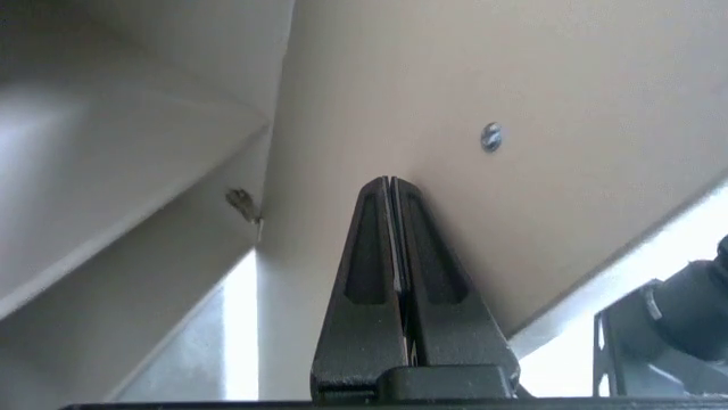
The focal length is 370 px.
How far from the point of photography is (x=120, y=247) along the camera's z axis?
22.04 inches

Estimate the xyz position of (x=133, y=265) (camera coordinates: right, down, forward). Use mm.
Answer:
(-338, 84, 549)

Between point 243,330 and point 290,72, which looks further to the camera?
point 243,330

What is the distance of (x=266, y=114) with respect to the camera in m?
0.46

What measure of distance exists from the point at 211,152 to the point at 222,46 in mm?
125

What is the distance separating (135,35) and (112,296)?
34.9cm

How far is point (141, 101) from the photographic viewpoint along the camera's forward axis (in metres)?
0.41

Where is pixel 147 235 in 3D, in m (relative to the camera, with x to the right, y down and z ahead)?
(-0.339, 0.041, 0.585)

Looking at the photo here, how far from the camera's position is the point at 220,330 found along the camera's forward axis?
2.127 ft

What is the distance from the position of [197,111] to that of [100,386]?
1.175 feet

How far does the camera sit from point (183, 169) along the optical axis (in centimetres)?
38.0

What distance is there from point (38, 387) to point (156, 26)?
1.462 feet

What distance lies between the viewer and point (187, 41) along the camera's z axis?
436mm

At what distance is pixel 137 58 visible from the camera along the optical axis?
45.5 cm

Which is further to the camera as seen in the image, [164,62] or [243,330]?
[243,330]

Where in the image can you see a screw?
(489, 136)

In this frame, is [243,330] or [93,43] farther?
[243,330]

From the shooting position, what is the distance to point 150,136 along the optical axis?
1.277ft
